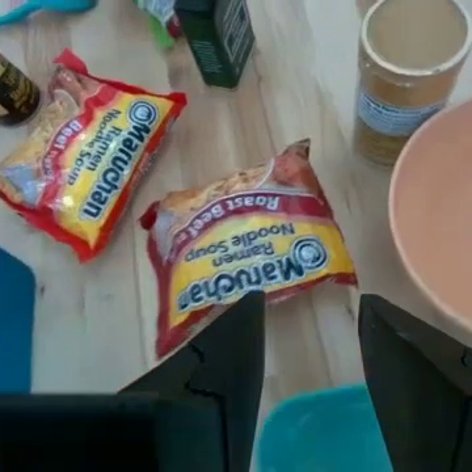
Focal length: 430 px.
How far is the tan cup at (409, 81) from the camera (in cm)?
23.3
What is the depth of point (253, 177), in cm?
28.1
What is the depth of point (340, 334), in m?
0.29
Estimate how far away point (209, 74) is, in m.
0.35
